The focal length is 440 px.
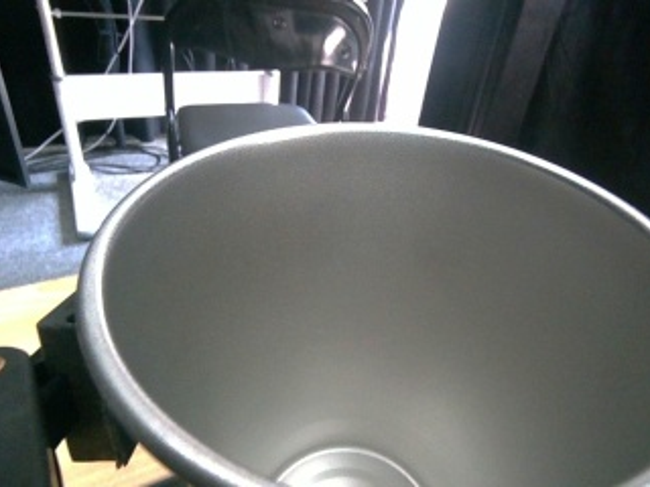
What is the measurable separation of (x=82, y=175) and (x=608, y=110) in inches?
67.88

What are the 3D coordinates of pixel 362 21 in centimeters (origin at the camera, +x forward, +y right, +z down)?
(89.0, 7.6, -45.1)

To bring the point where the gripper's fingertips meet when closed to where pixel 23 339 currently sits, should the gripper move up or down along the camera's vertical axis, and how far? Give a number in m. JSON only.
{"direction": "down", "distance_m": 0.058}

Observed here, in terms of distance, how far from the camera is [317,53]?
92.7 cm

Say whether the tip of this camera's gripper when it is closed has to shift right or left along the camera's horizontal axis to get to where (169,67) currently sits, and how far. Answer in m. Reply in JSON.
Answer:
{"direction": "left", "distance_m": 0.332}

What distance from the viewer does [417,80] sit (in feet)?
7.41

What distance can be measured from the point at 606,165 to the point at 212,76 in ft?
4.43

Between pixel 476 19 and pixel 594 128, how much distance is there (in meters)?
0.45

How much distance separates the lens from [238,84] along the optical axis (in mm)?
1726

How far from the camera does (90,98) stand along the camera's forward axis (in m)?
1.51

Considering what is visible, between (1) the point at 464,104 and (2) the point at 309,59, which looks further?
(1) the point at 464,104

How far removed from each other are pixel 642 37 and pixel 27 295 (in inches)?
54.04

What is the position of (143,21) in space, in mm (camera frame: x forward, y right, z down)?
(1702, -703, -861)

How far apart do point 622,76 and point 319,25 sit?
2.687 ft

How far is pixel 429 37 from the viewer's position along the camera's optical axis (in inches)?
84.18

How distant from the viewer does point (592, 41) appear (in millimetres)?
1185

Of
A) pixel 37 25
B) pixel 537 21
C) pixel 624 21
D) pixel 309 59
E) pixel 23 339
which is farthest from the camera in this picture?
pixel 37 25

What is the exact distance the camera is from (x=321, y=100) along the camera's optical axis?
86.62 inches

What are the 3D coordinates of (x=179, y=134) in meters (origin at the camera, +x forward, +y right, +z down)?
(1.054, -0.346, -0.259)

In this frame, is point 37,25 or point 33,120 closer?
point 37,25

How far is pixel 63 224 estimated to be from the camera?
1454 millimetres

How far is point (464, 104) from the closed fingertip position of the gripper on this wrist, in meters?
1.37

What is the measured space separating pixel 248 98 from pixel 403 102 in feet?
3.06

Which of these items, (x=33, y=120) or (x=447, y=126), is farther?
(x=33, y=120)

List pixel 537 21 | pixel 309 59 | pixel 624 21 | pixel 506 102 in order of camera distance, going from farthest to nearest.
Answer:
1. pixel 506 102
2. pixel 537 21
3. pixel 624 21
4. pixel 309 59

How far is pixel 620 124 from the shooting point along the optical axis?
3.789ft

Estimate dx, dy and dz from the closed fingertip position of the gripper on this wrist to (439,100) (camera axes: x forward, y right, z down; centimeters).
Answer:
(125.8, 34.8, -45.5)
